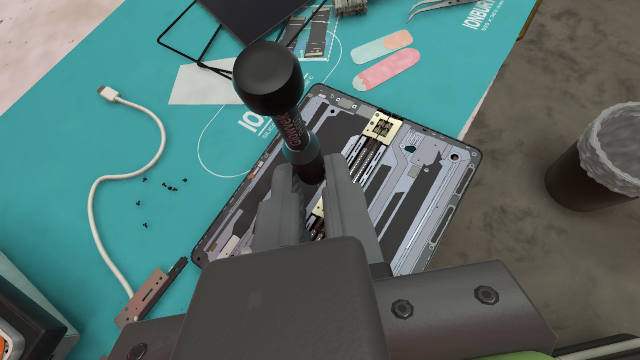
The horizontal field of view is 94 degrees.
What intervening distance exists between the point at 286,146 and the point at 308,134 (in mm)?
10

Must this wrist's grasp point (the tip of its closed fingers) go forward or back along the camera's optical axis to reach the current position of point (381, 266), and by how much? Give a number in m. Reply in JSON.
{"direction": "back", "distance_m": 0.074}

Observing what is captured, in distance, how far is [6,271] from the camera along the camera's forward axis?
0.672 feet

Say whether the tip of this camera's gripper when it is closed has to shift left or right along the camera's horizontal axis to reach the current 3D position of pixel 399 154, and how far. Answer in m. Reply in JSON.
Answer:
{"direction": "right", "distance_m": 0.056}

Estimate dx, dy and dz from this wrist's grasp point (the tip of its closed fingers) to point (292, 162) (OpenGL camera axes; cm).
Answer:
(-0.8, 0.8, 3.2)

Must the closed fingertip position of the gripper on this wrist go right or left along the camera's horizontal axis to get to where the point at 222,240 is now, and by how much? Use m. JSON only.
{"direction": "left", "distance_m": 0.060}

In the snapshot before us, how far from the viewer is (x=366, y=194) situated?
19.1 cm

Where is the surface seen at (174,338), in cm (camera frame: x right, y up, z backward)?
(-3.4, -3.7, -7.0)

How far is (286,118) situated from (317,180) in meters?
0.063

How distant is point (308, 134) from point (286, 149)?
0.036 feet

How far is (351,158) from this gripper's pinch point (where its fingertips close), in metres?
0.055

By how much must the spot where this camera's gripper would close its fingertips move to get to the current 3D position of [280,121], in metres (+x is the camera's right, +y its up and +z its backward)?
(-0.009, 0.019, 0.063)

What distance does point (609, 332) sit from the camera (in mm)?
757

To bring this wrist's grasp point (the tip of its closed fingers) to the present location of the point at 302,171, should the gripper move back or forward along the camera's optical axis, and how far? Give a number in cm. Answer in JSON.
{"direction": "back", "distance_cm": 2.1}

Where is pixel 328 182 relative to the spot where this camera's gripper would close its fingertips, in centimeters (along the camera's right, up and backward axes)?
(0.7, -0.1, 2.9)

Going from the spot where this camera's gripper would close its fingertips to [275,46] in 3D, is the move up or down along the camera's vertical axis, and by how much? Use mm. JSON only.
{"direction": "up", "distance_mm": 35}

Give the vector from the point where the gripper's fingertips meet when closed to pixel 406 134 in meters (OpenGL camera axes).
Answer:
(0.062, 0.031, -0.044)

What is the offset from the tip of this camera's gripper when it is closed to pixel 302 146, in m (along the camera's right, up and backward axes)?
(-0.004, 0.014, 0.041)

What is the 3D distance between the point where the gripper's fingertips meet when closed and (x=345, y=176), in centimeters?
3.1

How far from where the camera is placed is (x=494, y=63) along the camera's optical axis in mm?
219
